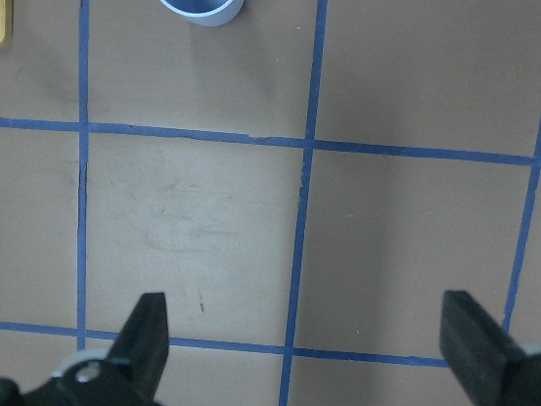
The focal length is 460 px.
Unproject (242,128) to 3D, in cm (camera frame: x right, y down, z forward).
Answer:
(-3.0, -7.8, 47.9)

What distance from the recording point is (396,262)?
1.658ft

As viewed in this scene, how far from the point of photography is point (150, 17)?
45.8 centimetres

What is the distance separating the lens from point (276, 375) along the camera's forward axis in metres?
0.538

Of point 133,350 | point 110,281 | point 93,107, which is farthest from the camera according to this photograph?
point 110,281

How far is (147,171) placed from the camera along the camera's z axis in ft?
1.613

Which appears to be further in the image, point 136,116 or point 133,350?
point 136,116

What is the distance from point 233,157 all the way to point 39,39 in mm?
233

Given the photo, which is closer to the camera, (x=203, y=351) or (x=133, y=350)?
(x=133, y=350)

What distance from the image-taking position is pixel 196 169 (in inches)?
19.29

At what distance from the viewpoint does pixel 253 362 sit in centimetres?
53.5

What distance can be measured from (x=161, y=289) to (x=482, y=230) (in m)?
0.359

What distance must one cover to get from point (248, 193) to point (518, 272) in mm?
309

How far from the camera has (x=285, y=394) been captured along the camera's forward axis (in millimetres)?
543

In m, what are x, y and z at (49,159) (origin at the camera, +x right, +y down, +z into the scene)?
(-0.238, -0.047, 0.492)

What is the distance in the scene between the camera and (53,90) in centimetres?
47.6

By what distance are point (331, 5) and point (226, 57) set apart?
117 millimetres

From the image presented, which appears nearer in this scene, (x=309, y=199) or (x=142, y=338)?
(x=142, y=338)

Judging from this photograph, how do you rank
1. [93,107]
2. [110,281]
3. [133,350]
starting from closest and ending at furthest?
[133,350]
[93,107]
[110,281]

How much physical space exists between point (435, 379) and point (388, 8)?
1.353ft

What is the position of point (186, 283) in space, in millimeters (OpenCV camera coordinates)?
(-95, 90, 517)

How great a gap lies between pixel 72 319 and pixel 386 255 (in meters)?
0.364

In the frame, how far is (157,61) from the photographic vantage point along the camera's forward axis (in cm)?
46.7
